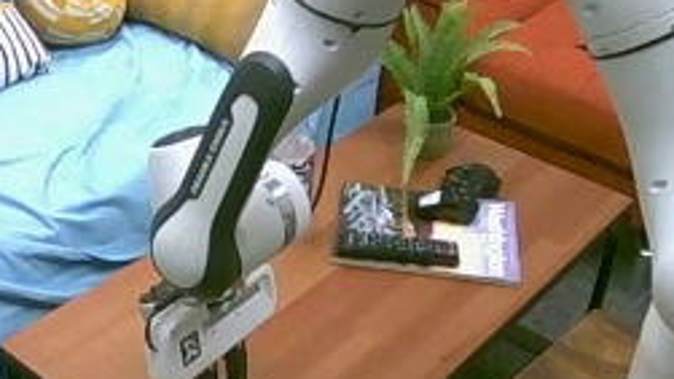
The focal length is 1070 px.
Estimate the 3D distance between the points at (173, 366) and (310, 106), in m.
0.34
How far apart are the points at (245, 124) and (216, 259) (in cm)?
13.1
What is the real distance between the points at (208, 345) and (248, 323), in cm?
7.3
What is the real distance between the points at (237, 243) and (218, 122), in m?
0.12
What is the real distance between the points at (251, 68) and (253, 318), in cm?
39.3
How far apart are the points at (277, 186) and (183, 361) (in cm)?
21.9
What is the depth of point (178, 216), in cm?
98.3
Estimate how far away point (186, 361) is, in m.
1.13
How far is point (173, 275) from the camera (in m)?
1.00
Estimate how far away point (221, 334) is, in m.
1.17
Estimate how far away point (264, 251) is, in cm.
101.9
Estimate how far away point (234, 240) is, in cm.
97.0
